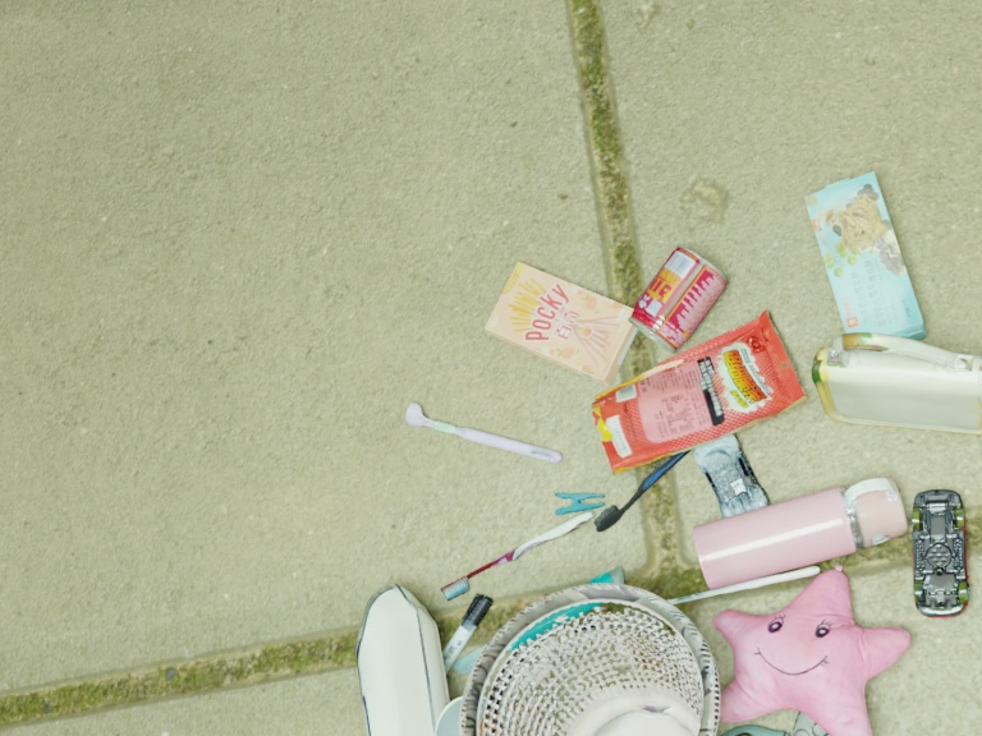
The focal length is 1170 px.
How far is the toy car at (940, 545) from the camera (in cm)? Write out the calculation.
Edge pixels: (938, 489), (942, 617)
Real span: about 11.9 cm
Span in pixels = sqrt((942 - 938)^2 + (617 - 489)^2) = 128 px
Depth = focal length * real span / span in pixels = 1170 * 11.9 / 128 = 108.8 cm
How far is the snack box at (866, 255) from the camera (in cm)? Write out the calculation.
Edge pixels: (841, 180), (888, 335)
Real span: about 16.1 cm
Span in pixels = sqrt((888 - 841)^2 + (335 - 180)^2) = 162 px
Depth = focal length * real span / span in pixels = 1170 * 16.1 / 162 = 116.3 cm
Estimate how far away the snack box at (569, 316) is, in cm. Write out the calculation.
Edge pixels: (498, 297), (626, 353)
Real span: about 15.0 cm
Span in pixels = sqrt((626 - 498)^2 + (353 - 297)^2) = 140 px
Depth = focal length * real span / span in pixels = 1170 * 15.0 / 140 = 125.4 cm
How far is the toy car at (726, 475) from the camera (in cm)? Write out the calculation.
Edge pixels: (712, 440), (747, 512)
Real span: about 8.0 cm
Span in pixels = sqrt((747 - 712)^2 + (512 - 440)^2) = 80 px
Depth = focal length * real span / span in pixels = 1170 * 8.0 / 80 = 117.0 cm
